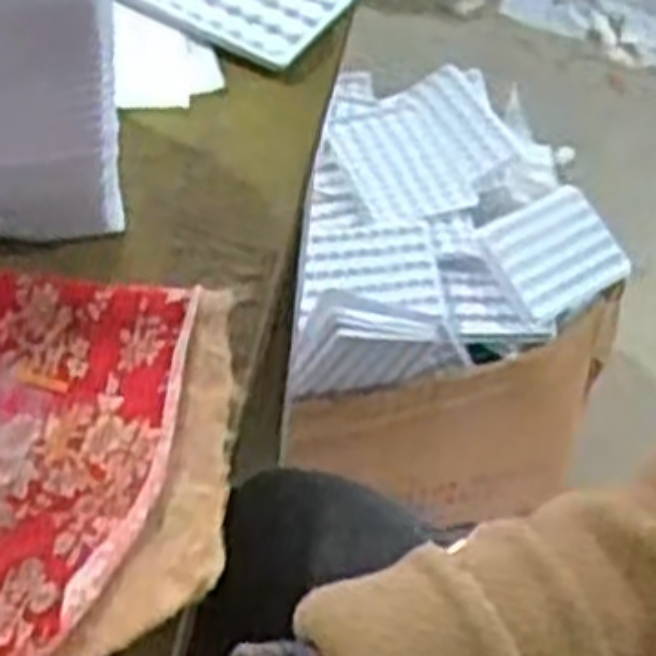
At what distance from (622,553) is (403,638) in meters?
0.062

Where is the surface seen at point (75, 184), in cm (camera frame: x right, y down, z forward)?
(-9.8, -5.5, 49.9)

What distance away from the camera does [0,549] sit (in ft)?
1.368

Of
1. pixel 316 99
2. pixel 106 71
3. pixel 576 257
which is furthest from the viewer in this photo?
pixel 576 257

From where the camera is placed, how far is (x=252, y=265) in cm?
52.8

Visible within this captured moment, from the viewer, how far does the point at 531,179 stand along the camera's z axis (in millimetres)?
1127

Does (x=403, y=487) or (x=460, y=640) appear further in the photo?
(x=403, y=487)

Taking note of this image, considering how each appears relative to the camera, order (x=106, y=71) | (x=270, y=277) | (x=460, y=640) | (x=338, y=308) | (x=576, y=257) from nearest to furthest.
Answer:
1. (x=460, y=640)
2. (x=106, y=71)
3. (x=270, y=277)
4. (x=338, y=308)
5. (x=576, y=257)

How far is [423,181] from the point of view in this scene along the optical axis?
43.00 inches

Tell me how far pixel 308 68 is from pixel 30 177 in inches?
6.42

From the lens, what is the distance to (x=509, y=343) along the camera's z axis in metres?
1.057

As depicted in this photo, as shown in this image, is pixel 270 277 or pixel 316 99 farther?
pixel 316 99

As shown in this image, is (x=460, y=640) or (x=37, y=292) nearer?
(x=460, y=640)

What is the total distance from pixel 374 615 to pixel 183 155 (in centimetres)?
31.5

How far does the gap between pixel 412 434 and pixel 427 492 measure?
0.119m

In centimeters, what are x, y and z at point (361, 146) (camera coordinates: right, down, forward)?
(2.8, -15.4, 110.8)

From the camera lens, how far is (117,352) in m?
0.468

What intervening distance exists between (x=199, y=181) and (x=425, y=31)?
57.70 inches

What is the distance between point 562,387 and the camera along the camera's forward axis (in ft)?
3.734

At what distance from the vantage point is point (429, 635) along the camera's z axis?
284 mm

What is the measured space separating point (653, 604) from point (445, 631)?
52mm

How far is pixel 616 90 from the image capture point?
180.6 cm

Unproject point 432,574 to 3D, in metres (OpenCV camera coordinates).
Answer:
(0.024, 0.057, 0.300)
